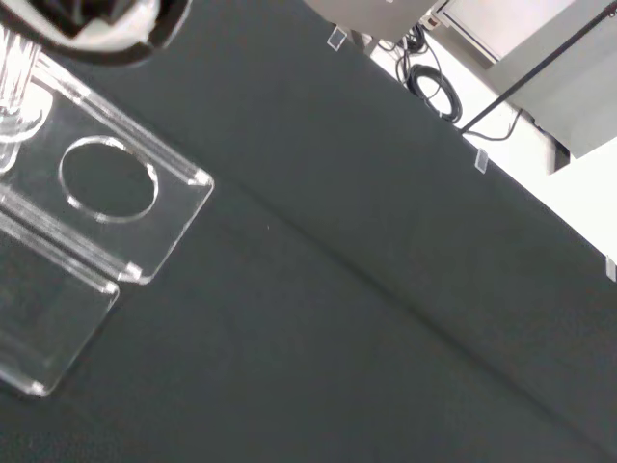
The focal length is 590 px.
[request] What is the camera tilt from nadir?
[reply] about 44 degrees
